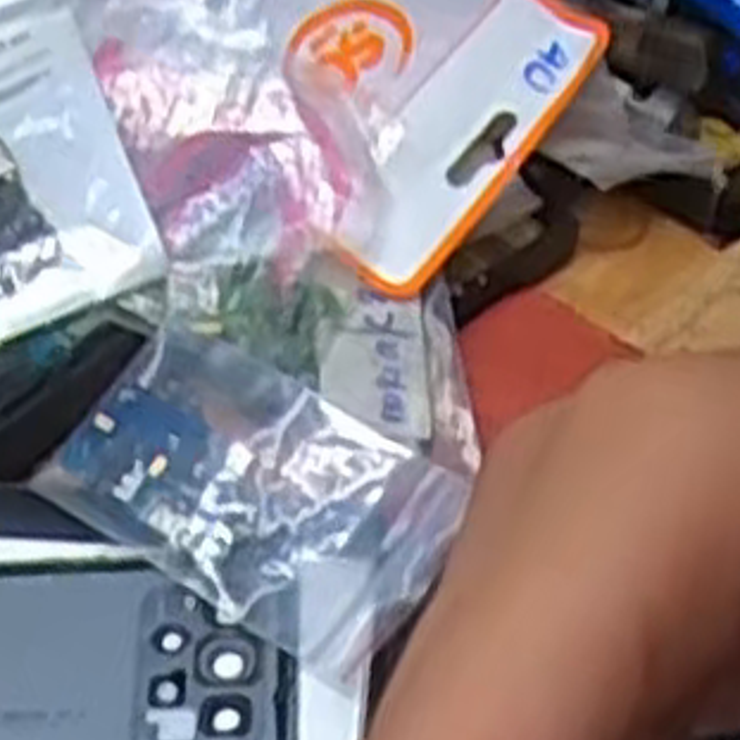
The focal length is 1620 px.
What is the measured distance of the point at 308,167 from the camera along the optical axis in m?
0.357

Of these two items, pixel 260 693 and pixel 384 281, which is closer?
pixel 260 693

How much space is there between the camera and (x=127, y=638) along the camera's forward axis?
32.2 centimetres

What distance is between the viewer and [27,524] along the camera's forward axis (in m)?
0.340

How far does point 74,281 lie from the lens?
1.133ft

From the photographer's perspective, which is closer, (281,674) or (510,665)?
(510,665)

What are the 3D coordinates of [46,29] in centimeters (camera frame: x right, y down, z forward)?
(-7.2, -7.5, 36.2)

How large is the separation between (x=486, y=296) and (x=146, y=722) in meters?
0.135

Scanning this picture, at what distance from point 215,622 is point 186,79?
12.2 cm

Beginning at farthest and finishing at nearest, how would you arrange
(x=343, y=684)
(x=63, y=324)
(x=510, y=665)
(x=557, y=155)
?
(x=557, y=155) → (x=63, y=324) → (x=343, y=684) → (x=510, y=665)

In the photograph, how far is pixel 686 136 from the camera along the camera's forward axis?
42.8 centimetres

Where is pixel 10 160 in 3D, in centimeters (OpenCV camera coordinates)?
(-7.8, -4.5, 35.3)

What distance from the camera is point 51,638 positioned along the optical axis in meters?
0.321

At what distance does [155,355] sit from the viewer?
1.132 feet

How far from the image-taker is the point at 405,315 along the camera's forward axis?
1.181 feet

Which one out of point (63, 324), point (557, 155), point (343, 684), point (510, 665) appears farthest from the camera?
point (557, 155)

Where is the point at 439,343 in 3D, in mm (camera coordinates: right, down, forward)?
(16, -6, 363)

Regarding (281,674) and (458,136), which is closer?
(281,674)

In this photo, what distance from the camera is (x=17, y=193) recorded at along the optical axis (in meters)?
0.350

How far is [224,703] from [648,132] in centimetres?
18.6

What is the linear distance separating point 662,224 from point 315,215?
0.105 m
